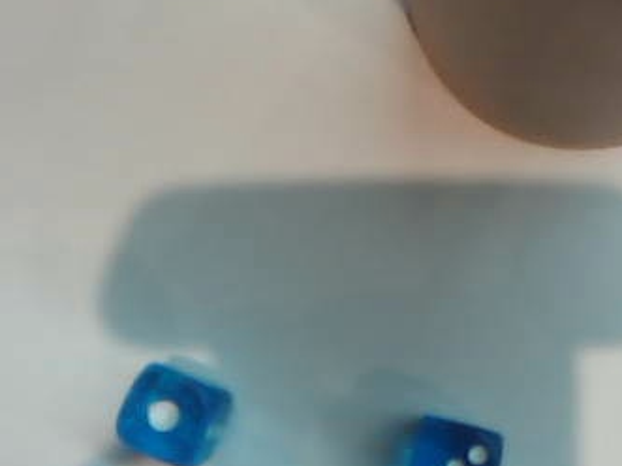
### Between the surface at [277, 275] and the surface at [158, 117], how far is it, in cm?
3.1 cm

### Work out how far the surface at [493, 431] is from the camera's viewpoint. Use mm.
112 mm

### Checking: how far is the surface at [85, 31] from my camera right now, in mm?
141 mm

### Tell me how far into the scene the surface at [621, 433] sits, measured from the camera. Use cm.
11.9 cm

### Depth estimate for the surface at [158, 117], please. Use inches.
5.4 in

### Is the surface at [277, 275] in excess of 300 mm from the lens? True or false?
false

